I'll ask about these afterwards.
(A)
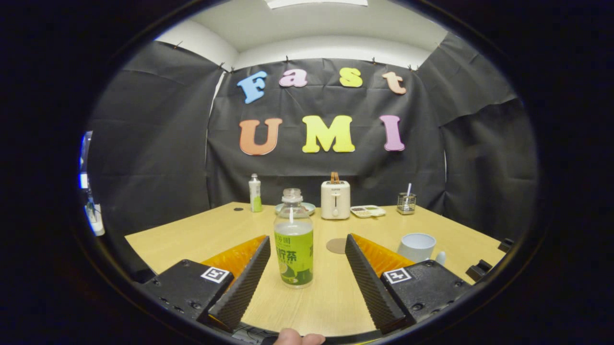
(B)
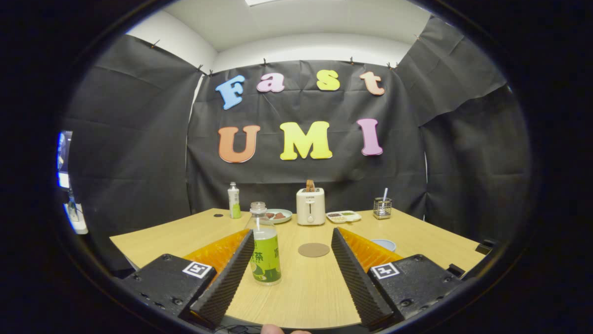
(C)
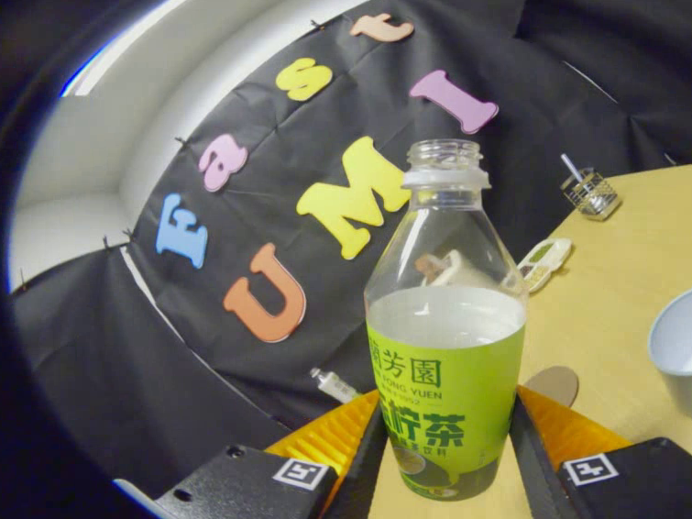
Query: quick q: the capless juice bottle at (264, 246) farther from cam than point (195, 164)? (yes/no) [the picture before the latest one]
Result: No.
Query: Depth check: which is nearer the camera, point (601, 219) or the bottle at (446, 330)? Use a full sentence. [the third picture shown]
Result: Between point (601, 219) and the bottle at (446, 330), the lens is nearest to the bottle at (446, 330).
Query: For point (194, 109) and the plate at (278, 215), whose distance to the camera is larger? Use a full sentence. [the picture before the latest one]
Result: When point (194, 109) and the plate at (278, 215) are compared by camera distance, the farther is point (194, 109).
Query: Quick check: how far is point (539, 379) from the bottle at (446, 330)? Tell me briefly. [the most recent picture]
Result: Straight-line distance, point (539, 379) to the bottle at (446, 330): 30.6 cm.
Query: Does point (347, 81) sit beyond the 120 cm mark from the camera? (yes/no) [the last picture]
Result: No.
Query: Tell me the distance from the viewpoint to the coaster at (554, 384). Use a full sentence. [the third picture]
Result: The coaster at (554, 384) appears at a camera distance of 23.8 cm.
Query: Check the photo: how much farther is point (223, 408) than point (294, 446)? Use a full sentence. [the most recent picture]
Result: From the camera, point (223, 408) is more distant than point (294, 446) by 73.0 cm.
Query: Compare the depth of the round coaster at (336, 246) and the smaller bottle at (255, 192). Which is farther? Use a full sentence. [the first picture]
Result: Comparing the round coaster at (336, 246) with the smaller bottle at (255, 192), the object at greater depth is the smaller bottle.
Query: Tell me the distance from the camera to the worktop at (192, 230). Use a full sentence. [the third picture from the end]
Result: The distance from the camera to the worktop at (192, 230) is 37.5 cm.
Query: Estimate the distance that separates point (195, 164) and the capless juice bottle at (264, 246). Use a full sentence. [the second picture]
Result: The 3D distance between point (195, 164) and the capless juice bottle at (264, 246) comes to 99.0 cm.
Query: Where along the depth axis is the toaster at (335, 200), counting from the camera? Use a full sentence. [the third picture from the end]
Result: The toaster at (335, 200) lies at roughly 59.0 cm from the camera.
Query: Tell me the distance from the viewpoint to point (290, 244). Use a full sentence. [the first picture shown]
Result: The estimated depth of point (290, 244) from the camera is 18.3 cm.
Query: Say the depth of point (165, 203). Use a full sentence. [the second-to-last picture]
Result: Seen from the camera, point (165, 203) lies at a depth of 70.5 cm.
